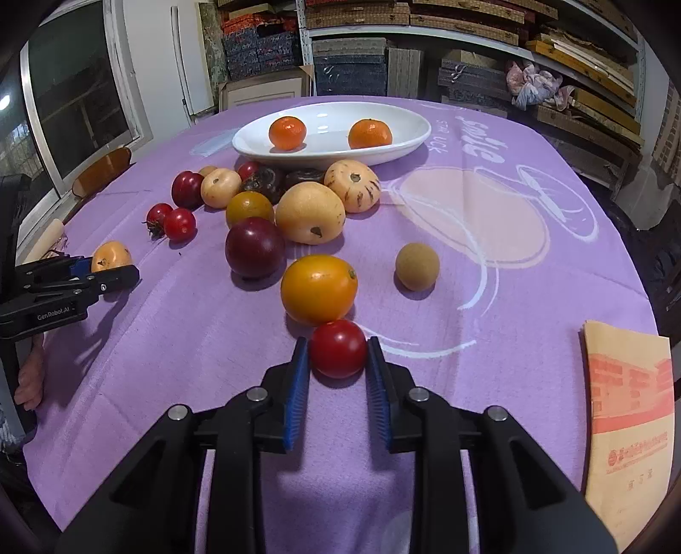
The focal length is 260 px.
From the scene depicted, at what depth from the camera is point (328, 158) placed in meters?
0.220

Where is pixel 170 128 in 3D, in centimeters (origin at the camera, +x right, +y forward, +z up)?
(-97.9, 111.8, 90.0)

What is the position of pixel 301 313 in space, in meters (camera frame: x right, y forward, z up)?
(-0.017, 0.128, -0.016)

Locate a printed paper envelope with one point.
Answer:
[628, 409]

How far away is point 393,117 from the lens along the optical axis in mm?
339

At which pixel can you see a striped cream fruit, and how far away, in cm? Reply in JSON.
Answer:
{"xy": [353, 185], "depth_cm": 19.4}

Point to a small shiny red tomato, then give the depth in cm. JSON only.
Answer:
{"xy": [338, 349], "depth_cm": 11.2}

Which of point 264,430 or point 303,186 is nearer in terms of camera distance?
point 264,430

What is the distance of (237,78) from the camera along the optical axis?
49.87 inches

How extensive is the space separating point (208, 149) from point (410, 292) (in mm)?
440

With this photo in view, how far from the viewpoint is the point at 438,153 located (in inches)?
11.66

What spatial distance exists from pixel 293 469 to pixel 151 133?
1.655 metres

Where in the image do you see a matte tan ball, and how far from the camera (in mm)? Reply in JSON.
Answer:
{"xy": [417, 266], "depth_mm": 147}

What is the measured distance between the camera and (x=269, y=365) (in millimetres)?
134

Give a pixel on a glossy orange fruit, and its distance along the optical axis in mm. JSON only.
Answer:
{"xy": [319, 289], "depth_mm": 124}

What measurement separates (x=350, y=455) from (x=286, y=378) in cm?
5.5

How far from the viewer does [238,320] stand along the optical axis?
153 mm

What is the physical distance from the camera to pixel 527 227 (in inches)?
7.64

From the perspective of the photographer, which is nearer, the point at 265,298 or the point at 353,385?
the point at 353,385

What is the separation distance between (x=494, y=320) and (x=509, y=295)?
27mm

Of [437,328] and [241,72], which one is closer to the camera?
[437,328]

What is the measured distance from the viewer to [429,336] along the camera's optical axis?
5.41 inches
